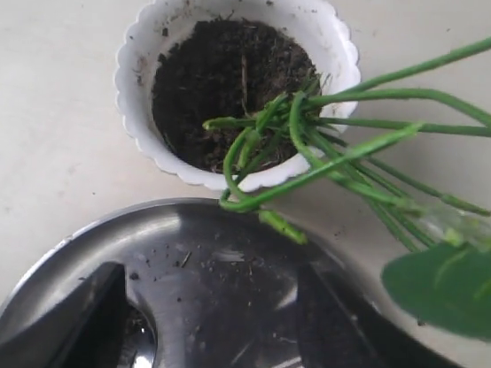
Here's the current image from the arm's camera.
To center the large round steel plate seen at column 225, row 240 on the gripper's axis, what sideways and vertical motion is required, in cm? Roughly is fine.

Go 1 cm right and 6 cm down.

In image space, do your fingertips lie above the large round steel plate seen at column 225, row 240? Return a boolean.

False.

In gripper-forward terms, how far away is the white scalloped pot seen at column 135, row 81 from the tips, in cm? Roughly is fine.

12 cm.

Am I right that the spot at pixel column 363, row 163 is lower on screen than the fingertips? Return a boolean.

False.

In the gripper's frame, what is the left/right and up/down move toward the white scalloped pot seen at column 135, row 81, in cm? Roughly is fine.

It's 4 cm left and 4 cm up in the gripper's frame.

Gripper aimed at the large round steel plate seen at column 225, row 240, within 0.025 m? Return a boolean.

False

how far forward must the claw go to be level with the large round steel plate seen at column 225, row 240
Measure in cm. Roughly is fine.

Approx. 13 cm.

